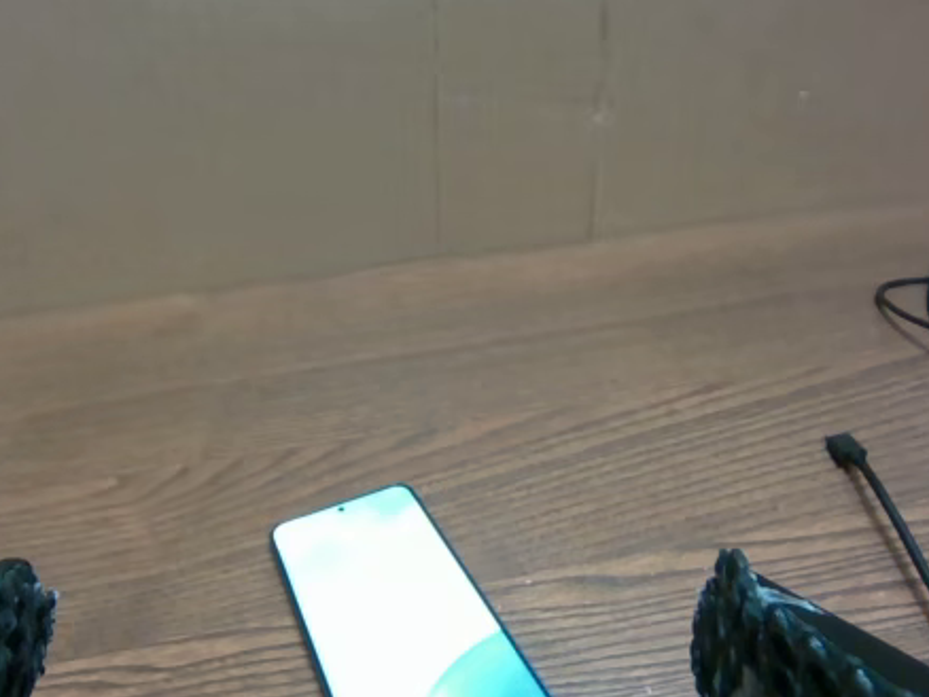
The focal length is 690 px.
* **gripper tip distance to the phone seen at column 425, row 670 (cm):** 19
